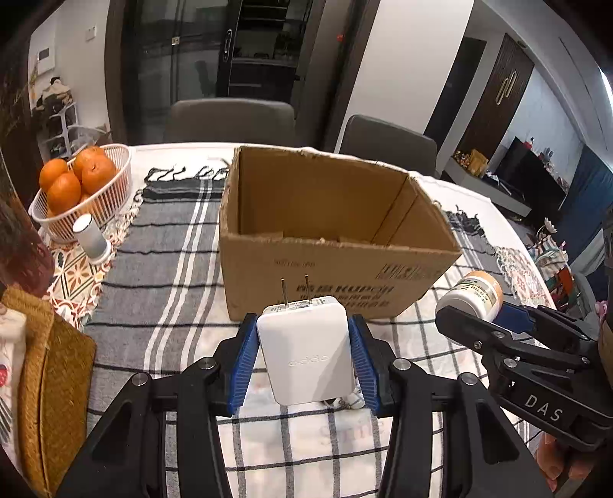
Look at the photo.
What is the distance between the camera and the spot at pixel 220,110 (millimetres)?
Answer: The distance from the camera to the spot at pixel 220,110 is 517 mm.
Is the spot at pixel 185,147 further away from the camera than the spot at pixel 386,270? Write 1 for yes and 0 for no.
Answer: 1
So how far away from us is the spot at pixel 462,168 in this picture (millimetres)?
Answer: The scene depth at the spot at pixel 462,168 is 2068 mm.
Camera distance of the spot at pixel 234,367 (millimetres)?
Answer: The spot at pixel 234,367 lies at roughly 79 mm from the camera.
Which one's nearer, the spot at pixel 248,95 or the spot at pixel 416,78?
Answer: In this photo, of the spot at pixel 248,95 and the spot at pixel 416,78, the one closer to the camera is the spot at pixel 416,78.
